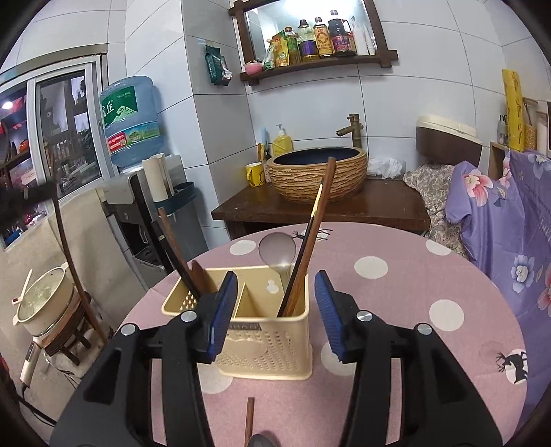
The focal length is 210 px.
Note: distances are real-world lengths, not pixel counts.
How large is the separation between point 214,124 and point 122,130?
39.5cm

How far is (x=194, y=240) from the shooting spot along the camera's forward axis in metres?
0.964

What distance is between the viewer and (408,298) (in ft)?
0.966

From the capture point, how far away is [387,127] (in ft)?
2.616

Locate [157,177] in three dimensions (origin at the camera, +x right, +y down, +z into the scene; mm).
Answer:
(-417, -159, 653)

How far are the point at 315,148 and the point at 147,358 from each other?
0.971m

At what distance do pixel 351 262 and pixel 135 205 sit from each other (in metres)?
0.752

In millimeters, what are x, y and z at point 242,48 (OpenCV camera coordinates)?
(-172, -911, 820)

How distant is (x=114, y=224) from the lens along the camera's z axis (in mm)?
829

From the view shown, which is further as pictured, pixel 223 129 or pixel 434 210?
pixel 223 129

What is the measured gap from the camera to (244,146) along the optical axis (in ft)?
3.305

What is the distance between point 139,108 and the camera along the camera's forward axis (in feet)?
2.036

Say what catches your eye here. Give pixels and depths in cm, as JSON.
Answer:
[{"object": "brown chopstick", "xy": [311, 237], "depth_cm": 18.8}, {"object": "bench", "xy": [413, 275], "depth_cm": 33.7}, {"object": "utensil caddy", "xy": [265, 330], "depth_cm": 16.0}]

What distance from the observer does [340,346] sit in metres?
0.069

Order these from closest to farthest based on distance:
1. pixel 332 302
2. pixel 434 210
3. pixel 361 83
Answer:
pixel 332 302 → pixel 434 210 → pixel 361 83

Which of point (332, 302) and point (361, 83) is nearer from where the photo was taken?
point (332, 302)

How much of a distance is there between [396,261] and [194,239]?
865 mm

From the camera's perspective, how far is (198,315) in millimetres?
79
